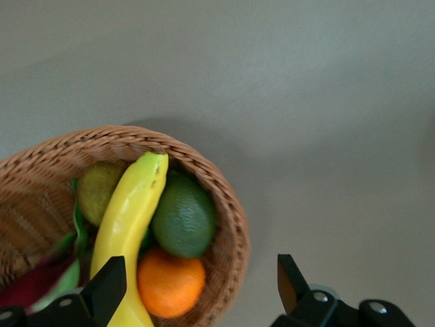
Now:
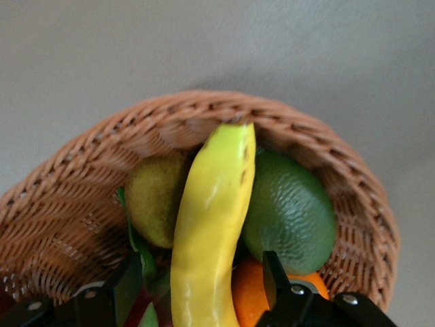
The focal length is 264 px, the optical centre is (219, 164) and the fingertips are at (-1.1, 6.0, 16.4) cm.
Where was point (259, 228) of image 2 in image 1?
[162, 219]
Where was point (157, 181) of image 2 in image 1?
[102, 178]
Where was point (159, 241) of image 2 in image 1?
[94, 219]
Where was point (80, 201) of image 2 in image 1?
[41, 183]
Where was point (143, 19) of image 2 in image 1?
[119, 68]
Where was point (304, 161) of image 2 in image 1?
[200, 184]
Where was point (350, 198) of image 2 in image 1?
[225, 213]
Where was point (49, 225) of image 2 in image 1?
[12, 195]
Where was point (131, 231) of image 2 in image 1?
[75, 210]
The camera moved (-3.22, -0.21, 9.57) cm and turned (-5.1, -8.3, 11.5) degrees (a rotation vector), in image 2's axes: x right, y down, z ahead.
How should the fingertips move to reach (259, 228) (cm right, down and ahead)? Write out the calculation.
In image 1: (162, 219)
Lens distortion: small
Corrected for the turn = (162, 219) rotated by (5.1, 8.3, -11.5) degrees = (211, 200)
Parallax in x = 211 - 259 = -48 px
Pixels from centre = 211 - 219 = -8 px
Depth = (focal length * move right - pixels from centre * move ahead) / parallax = (264 * (-3.22) - (-8) * 9.57) / (-48) = (-850.08 - (-76.56)) / (-48) = -773.52 / (-48) = 16.1 cm
Right of the camera = (x - centre x) * depth / focal length = (259 - 219) * 16.1 / 264 = 2.4 cm
Down from the camera = (y - centre y) * depth / focal length = (228 - 164) * 16.1 / 264 = 3.9 cm
From the fingertips = (right, down, depth) - fingertips = (2.4, 3.9, 16.1) - (-1.1, 6.0, 16.4) = (3.5, -2.1, -0.3) cm
Would closing now pinch that exact spot? no
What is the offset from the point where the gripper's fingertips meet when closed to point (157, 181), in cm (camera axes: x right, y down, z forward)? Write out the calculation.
In image 1: (102, 178)
Lens distortion: small
Corrected for the turn = (102, 178) rotated by (5.1, 8.3, -11.5) degrees = (148, 173)
Parallax in x = 148 - 157 = -9 px, too small to triangulate
Depth: about 16.9 cm
Right of the camera = (x - centre x) * depth / focal length = (157 - 219) * 16.9 / 264 = -4.0 cm
Down from the camera = (y - centre y) * depth / focal length = (181 - 164) * 16.9 / 264 = 1.1 cm
From the fingertips = (right, down, depth) - fingertips = (-4.0, 1.1, 16.9) - (-1.1, 6.0, 16.4) = (-2.9, -4.9, 0.5) cm
Would closing now pinch that exact spot? no
